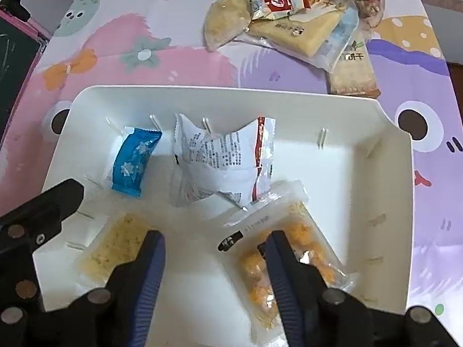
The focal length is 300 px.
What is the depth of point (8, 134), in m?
0.413
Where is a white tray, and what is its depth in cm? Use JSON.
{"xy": [357, 181], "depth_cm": 28.0}
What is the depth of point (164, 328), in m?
0.262
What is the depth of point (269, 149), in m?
0.277
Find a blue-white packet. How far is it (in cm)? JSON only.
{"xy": [133, 157], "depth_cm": 31.6}
